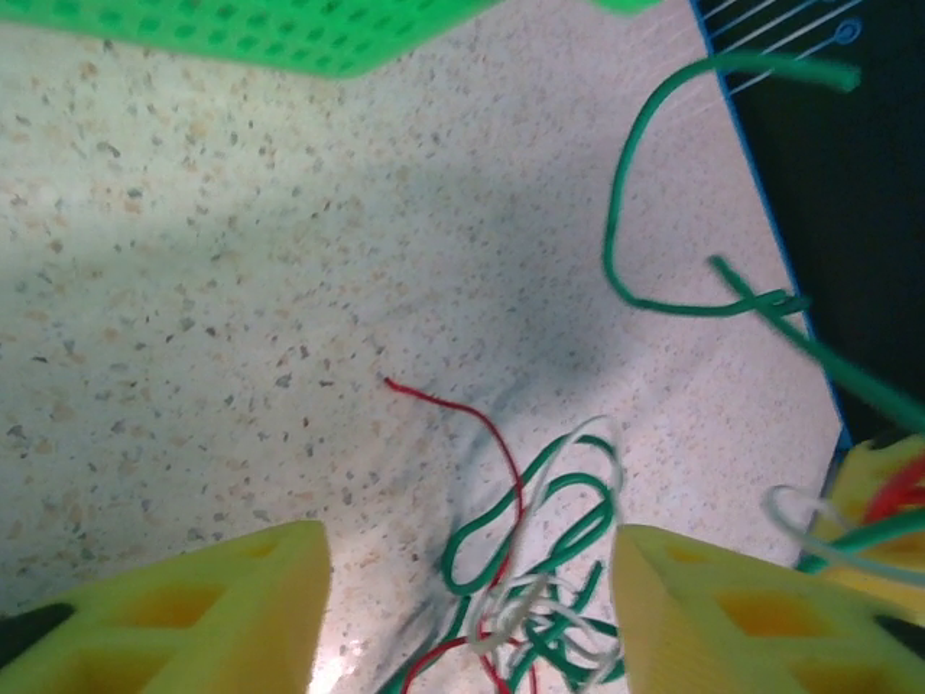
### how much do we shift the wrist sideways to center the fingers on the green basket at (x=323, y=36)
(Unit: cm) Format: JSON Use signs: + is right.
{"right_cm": -3.6}

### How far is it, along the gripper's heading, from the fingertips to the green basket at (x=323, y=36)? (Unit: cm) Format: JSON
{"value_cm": 8.5}

